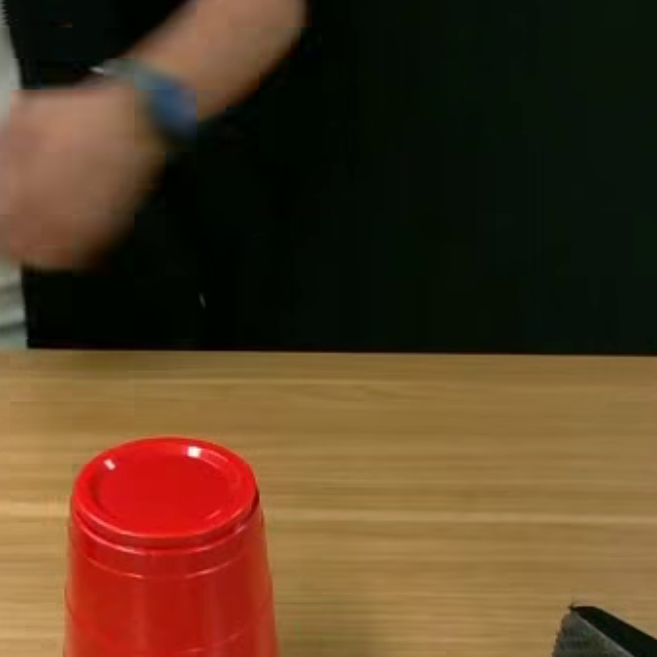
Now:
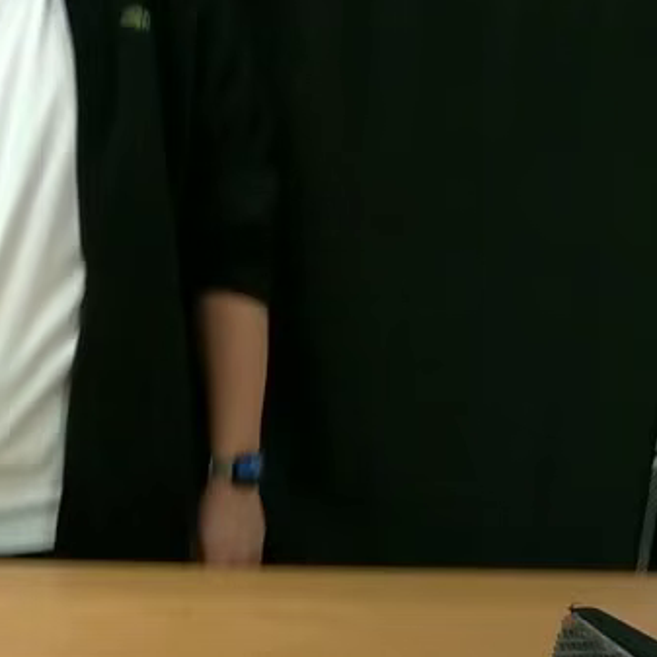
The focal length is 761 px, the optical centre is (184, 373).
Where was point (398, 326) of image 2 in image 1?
[460, 108]
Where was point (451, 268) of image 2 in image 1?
[524, 37]
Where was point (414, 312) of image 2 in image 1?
[478, 91]
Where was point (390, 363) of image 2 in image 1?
[449, 151]
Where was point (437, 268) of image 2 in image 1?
[508, 37]
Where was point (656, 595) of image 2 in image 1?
out of view
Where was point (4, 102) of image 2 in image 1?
out of view
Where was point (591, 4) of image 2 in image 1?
out of view
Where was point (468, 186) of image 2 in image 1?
out of view
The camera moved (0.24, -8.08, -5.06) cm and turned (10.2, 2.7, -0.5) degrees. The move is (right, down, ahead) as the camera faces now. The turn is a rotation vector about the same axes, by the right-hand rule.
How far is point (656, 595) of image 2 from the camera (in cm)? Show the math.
Same point in image 1: out of view, so can't triangulate
Depth by eye ≈ 64.3 cm
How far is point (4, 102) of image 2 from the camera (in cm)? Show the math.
Same point in image 1: out of view, so can't triangulate
Depth by eye ≈ 64.7 cm
